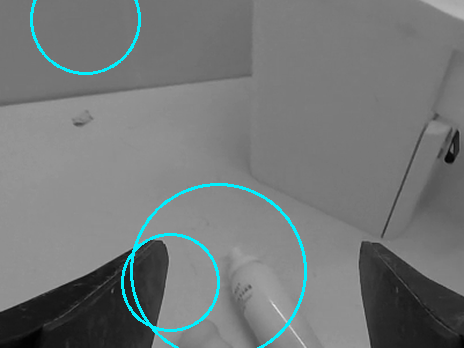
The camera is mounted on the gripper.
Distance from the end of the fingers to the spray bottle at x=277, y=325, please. 0.245 m.
